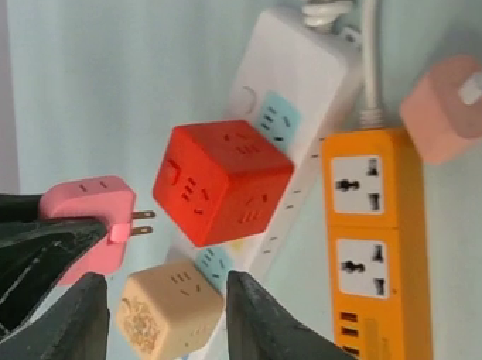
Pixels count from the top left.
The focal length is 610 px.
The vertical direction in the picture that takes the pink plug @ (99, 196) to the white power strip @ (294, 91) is up.
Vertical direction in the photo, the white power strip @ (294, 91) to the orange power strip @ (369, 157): down.
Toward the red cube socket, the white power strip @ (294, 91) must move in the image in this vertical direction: down.
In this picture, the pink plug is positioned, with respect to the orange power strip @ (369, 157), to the left.
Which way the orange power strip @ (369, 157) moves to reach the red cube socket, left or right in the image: left.
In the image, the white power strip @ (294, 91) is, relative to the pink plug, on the right.
